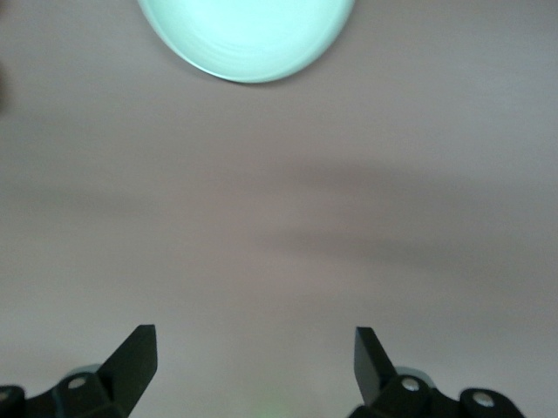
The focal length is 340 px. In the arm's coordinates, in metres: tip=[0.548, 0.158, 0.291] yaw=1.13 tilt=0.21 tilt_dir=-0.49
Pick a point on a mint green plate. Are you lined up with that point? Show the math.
Mint green plate: pixel (242, 41)
Spot straight below the gripper: (272, 185)
Error right in the picture: about -0.030 m
Error up in the picture: about 0.169 m
Picture right, in the arm's axes = (cos(yaw), sin(yaw)) = (cos(1.13), sin(1.13)) = (0.427, 0.904)
Picture up, in the arm's axes = (-sin(yaw), cos(yaw)) = (-0.904, 0.427)
Move = error right * picture right + error up * picture up = -0.030 * (0.427, 0.904) + 0.169 * (-0.904, 0.427) = (-0.166, 0.045) m
New position = tip + move = (0.548, 0.158) + (-0.166, 0.045) = (0.382, 0.203) m
Length of the move = sqrt((-0.166)^2 + 0.045^2) = 0.172 m
Lined up (within 0.02 m)? 0.172 >= 0.02, so no
